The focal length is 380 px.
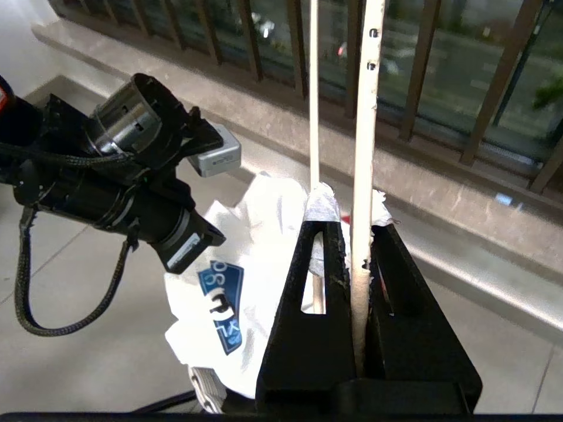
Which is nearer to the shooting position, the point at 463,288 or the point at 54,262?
the point at 463,288

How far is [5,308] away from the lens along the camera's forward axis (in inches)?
40.98

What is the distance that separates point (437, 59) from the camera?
62.0cm

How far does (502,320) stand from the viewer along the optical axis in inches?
32.51

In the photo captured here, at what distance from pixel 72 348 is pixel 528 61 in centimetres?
110.1

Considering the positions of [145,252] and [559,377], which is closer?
[559,377]

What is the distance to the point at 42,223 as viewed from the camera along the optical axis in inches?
47.00

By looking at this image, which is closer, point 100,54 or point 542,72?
point 542,72

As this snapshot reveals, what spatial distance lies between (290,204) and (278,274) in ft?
0.392

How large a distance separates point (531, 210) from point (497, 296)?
22.2cm

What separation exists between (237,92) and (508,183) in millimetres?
650

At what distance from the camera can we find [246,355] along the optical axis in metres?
0.486

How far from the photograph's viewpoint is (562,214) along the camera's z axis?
0.621 metres

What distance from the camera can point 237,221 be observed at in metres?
0.568

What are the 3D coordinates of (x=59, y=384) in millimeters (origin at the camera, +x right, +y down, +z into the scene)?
(-500, 393, 904)

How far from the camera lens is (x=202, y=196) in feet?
3.816

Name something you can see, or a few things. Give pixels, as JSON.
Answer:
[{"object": "hanger", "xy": [366, 116]}]

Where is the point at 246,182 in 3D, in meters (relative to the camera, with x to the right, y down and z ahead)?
(-0.103, -0.085, 1.154)
